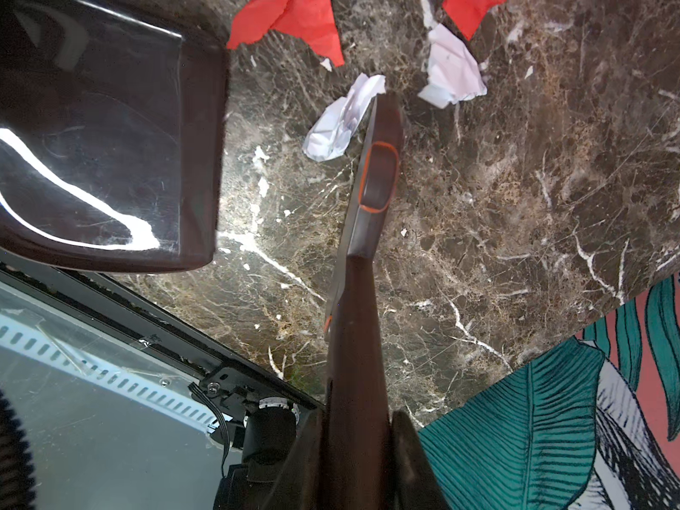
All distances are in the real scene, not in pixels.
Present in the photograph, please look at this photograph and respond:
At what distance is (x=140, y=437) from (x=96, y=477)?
0.111m

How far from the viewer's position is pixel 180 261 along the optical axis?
0.885 ft

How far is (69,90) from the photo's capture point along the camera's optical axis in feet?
0.655

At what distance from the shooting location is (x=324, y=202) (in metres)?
0.261

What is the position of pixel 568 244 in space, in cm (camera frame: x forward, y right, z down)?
(32.0, 26.7, -1.1)

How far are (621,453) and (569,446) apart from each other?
0.057m

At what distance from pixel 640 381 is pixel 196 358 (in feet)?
1.948

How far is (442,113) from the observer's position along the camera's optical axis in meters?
0.236

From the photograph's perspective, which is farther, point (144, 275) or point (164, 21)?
point (144, 275)

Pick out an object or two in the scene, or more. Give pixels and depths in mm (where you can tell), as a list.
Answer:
- crumpled white paper scrap [337, 123]: 228 mm
- slim dark brown hand brush [373, 185]

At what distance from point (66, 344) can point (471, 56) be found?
441mm

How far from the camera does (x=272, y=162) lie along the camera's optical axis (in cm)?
24.0

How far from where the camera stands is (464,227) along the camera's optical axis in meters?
0.292

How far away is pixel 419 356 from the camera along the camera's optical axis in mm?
380

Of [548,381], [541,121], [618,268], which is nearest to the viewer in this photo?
[541,121]

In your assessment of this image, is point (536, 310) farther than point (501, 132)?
Yes

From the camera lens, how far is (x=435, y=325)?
1.165 feet

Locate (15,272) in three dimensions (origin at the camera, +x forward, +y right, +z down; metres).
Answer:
(0.259, -0.278, 0.014)
